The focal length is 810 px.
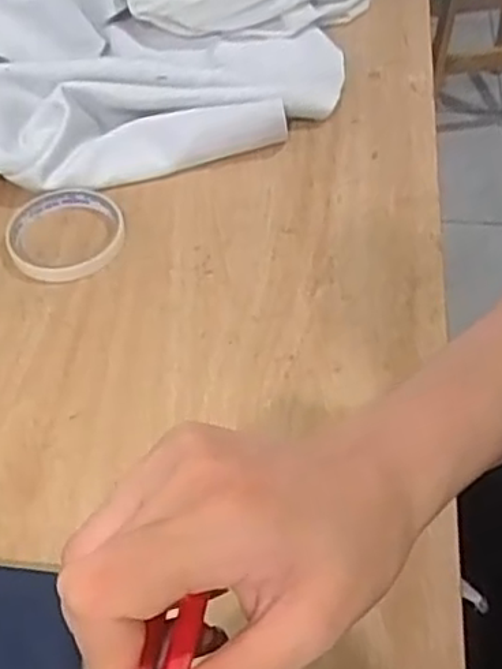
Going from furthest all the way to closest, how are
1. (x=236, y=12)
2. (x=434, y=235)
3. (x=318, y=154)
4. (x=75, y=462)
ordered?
(x=236, y=12)
(x=318, y=154)
(x=434, y=235)
(x=75, y=462)

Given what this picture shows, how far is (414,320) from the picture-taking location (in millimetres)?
559

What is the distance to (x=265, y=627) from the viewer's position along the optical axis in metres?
0.208

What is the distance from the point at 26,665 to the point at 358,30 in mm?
631

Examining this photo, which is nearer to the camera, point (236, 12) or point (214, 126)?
point (214, 126)

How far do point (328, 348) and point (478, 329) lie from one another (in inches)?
8.10

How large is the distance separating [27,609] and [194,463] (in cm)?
25.0

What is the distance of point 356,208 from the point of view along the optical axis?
64.0cm

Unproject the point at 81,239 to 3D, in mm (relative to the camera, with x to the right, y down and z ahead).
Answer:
(-130, -72, 625)

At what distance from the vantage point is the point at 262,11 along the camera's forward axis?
0.759 metres

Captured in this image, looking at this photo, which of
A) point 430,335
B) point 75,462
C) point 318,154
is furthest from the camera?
point 318,154

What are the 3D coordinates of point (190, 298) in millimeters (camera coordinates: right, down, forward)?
(-44, -26, 584)

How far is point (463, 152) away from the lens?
187.8 centimetres

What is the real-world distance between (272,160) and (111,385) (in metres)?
0.255

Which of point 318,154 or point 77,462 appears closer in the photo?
point 77,462

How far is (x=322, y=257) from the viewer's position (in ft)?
1.993

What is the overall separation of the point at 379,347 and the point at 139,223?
216 mm

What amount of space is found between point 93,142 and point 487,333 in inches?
16.42

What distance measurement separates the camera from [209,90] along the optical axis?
2.226 feet

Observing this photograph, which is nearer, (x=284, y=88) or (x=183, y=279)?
(x=183, y=279)

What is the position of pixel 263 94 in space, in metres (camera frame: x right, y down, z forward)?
(0.011, -0.195, 0.675)

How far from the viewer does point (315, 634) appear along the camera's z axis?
21.0 cm

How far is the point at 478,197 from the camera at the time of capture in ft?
6.016
